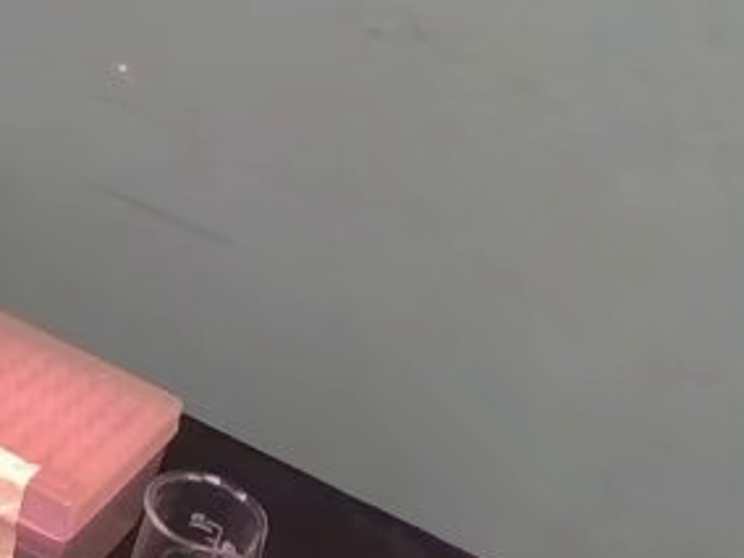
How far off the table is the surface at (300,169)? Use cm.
4.4
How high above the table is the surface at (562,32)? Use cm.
18.5
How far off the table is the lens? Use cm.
22.9
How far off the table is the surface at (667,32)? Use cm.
20.6
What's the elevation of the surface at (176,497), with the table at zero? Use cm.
4.0
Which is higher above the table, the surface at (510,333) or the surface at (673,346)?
surface at (673,346)
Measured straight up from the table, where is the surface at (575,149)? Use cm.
12.4
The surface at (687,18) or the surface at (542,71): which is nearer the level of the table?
surface at (542,71)
